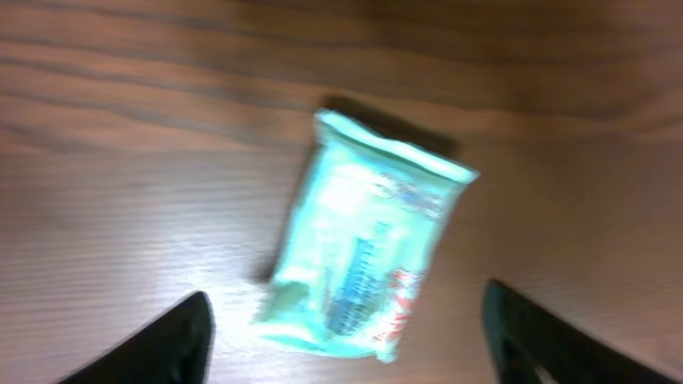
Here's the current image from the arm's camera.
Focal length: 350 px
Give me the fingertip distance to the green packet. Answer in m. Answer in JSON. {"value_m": 0.088}
